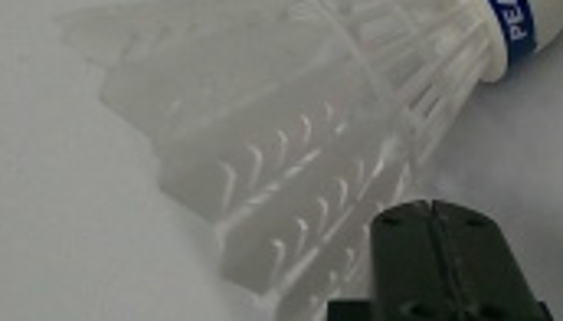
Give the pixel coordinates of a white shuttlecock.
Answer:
(351, 93)

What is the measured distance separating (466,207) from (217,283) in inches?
1.92

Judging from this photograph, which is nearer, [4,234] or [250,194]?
[250,194]

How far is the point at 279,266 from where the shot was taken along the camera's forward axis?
12.3cm

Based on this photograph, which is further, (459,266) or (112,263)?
(112,263)

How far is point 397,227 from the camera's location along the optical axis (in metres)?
0.095

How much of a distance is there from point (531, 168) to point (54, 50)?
0.130 meters

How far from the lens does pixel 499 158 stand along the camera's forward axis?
12.2cm

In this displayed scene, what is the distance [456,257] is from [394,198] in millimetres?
31

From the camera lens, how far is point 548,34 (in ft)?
0.395

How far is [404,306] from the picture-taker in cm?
7.7

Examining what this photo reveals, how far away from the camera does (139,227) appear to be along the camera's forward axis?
6.19 inches

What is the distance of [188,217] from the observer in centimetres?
14.6

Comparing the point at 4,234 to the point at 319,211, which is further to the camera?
the point at 4,234

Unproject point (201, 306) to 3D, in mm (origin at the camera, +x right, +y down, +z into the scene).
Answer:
(-15, 29, 140)

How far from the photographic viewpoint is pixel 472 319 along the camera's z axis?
0.240ft

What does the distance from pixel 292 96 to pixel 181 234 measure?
36 mm

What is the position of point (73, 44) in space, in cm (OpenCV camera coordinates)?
(-5.2, -2.9, 18.9)
